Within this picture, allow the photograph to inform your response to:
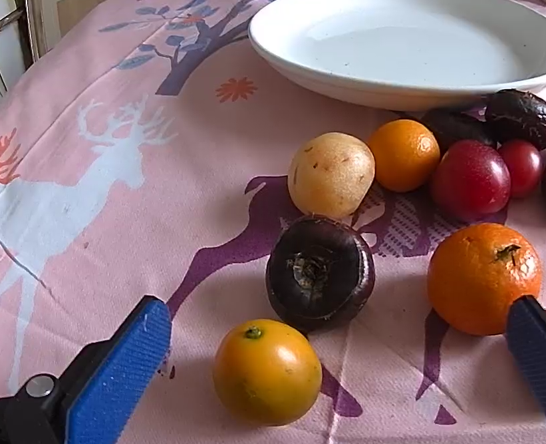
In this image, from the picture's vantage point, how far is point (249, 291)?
0.592 ft

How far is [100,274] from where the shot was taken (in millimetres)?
199

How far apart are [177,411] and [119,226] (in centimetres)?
11.3

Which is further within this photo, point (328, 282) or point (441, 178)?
point (441, 178)

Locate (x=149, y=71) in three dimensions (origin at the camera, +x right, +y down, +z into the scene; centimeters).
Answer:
(-11.6, -13.3, 34.6)

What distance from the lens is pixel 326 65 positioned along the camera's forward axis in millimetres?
289

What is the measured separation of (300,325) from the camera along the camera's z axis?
15.4cm

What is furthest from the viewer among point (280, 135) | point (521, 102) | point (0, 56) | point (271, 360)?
point (0, 56)

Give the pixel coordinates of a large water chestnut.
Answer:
(320,271)

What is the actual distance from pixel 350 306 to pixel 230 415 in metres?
0.06

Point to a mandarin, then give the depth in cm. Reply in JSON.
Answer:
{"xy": [483, 279], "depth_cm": 12.6}

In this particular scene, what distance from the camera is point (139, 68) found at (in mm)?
354

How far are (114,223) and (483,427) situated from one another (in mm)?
206

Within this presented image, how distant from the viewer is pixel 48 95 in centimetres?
33.9

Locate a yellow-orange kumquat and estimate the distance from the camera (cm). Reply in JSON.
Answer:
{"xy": [267, 373], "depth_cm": 12.0}

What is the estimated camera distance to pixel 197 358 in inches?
6.36

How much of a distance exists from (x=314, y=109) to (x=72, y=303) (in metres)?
0.19

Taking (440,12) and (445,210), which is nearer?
(445,210)

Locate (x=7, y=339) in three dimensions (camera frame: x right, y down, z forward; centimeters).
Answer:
(-14.2, 6.4, 17.7)

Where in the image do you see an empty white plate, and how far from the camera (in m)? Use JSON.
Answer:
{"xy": [409, 41], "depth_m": 0.308}

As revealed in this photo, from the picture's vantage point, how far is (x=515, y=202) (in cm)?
18.6
